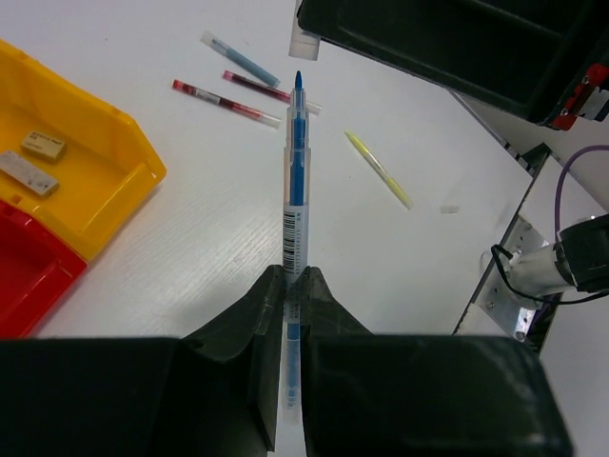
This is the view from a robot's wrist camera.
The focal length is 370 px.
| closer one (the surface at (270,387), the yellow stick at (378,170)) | The surface at (270,387). |
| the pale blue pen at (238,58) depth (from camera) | 50.5 centimeters. |
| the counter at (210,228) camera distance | 40.9 centimeters. |
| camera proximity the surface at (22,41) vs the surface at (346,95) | The surface at (22,41). |
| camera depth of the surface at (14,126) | 36.9 centimeters. |
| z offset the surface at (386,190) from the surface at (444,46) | 40.6 centimeters. |
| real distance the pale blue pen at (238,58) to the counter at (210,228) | 25.3 centimeters. |
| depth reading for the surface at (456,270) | 52.2 centimeters. |
